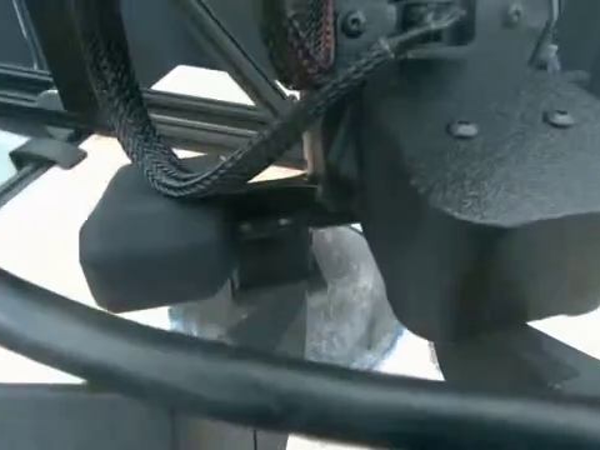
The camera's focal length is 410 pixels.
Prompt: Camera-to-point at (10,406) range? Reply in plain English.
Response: About 3.7 cm.

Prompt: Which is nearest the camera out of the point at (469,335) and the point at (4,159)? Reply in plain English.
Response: The nearer one is the point at (469,335).

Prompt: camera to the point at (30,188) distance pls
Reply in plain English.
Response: That's 37.9 cm.

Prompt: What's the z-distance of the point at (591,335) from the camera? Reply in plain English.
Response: Somewhere near 27.7 cm.

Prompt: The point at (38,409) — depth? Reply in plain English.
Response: Roughly 3.7 cm from the viewpoint.

